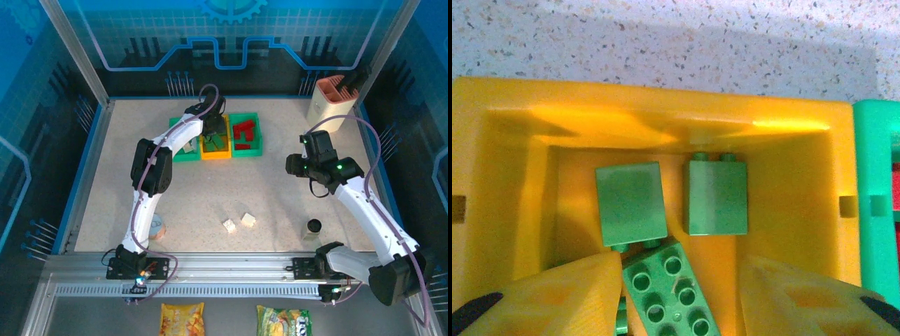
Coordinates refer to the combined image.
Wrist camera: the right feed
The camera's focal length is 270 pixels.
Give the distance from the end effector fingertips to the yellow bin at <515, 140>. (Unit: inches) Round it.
3 inches
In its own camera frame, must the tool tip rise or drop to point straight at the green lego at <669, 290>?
down
